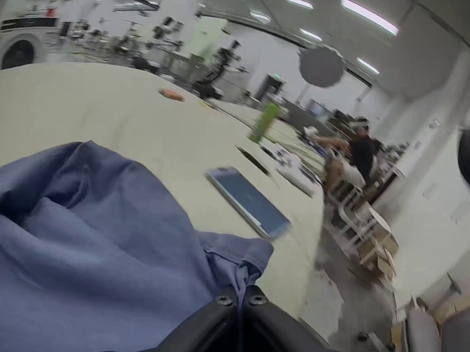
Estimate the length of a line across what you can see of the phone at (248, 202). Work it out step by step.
True span ≈ 15.0 cm
Opposite edges: (215, 169), (281, 234)
Apparent span = √((281 − 215)² + (234 − 169)²) = 93 px
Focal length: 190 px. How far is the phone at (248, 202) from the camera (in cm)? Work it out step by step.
Depth = focal length × true span ÷ apparent span = 190 × 15.0 ÷ 93 = 30.6 cm
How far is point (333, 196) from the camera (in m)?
2.782
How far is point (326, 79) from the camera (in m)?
2.707
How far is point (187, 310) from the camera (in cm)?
11.2
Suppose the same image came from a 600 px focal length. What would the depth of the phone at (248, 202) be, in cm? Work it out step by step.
Depth = focal length × true span ÷ apparent span = 600 × 15.0 ÷ 93 = 96.8 cm
